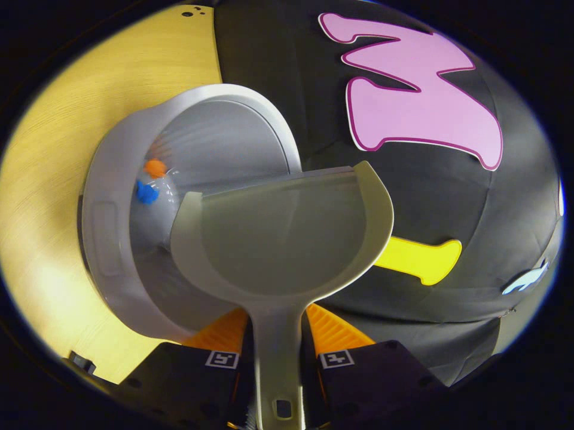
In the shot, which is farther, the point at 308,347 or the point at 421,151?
the point at 421,151

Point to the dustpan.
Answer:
(282,239)

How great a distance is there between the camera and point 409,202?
0.315 meters

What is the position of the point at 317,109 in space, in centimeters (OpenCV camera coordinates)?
(6.3, -23.5, 32.0)

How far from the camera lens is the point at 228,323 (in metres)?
0.098

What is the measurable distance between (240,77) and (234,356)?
1.808 feet

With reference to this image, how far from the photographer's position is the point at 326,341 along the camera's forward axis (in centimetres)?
7.7

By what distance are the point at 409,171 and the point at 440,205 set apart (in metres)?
0.098

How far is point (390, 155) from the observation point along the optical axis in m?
0.298

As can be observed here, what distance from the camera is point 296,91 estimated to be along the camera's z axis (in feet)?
1.033

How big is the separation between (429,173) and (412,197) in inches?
2.54

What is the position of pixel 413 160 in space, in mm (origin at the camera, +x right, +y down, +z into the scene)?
(228, -111, 276)

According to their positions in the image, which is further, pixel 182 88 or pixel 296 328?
pixel 182 88

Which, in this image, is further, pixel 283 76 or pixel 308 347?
pixel 283 76

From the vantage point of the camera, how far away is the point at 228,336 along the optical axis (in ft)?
0.270

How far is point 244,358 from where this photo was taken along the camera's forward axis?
0.063 meters

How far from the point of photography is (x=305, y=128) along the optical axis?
0.357 m

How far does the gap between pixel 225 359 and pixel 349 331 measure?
0.068 m
